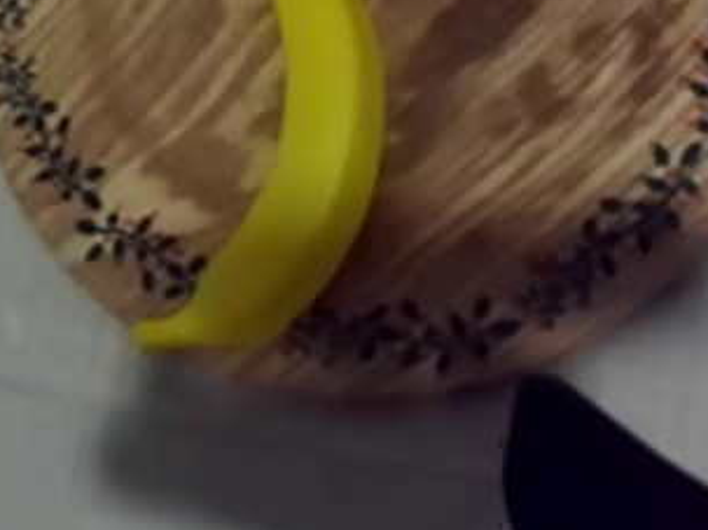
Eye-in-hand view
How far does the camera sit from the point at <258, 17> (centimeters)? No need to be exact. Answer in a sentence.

From where the picture was taken, the point at <258, 17> is about 31 cm away.

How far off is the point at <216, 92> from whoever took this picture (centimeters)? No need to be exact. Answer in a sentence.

The point at <216, 92> lies at roughly 31 cm from the camera.

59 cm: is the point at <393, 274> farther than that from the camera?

no

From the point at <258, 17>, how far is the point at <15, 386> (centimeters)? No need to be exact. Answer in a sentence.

The direct distance between the point at <258, 17> and the point at <15, 386> works out to 16 cm.

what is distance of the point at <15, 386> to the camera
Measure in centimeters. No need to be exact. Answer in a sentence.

From the viewpoint of this photo, the point at <15, 386> is 31 cm away.

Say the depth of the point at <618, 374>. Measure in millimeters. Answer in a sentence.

Seen from the camera, the point at <618, 374> lies at a depth of 276 mm.

